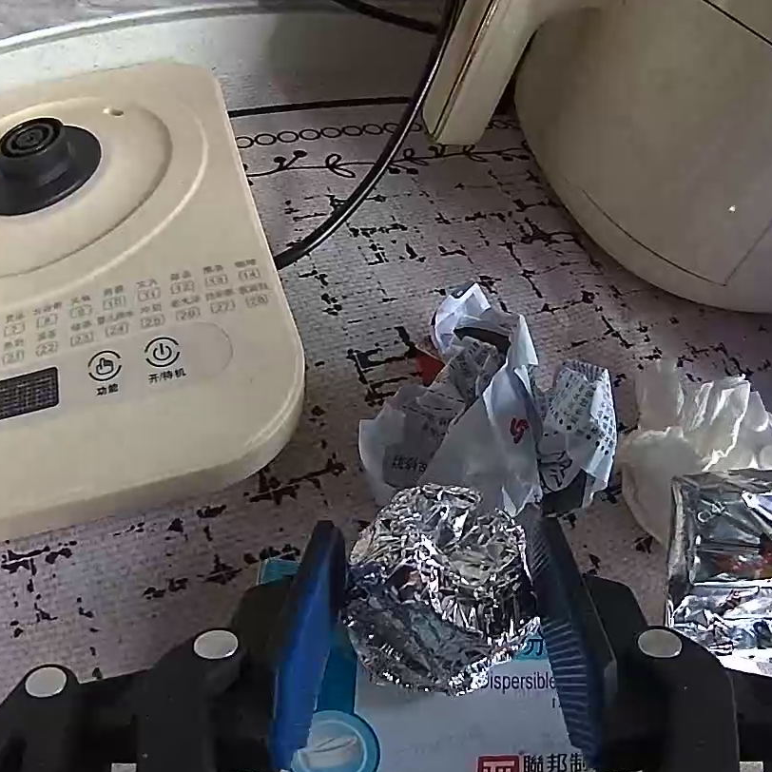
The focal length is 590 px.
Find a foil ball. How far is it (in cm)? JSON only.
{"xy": [435, 588], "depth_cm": 10.7}
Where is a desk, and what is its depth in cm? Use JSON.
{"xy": [15, 620], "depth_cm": 12.7}
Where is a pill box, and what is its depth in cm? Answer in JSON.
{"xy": [425, 750], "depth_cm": 12.0}
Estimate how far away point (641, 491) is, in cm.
19.6
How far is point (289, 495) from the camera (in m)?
0.173
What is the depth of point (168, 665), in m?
0.072
